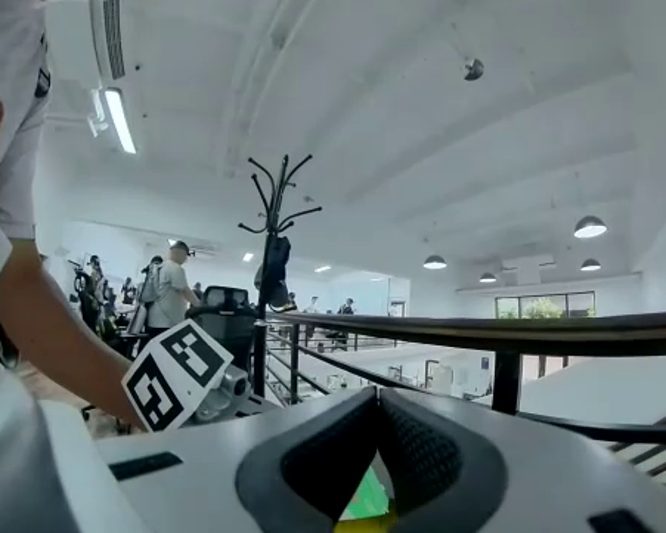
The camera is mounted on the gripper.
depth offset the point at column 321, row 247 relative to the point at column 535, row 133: 3.80 meters.
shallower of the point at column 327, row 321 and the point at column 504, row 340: The point at column 504, row 340.
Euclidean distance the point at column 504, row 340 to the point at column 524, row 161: 4.66 meters.
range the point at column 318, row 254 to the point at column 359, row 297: 2.03 meters.
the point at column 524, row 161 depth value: 3.02 meters.
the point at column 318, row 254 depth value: 6.24 meters.
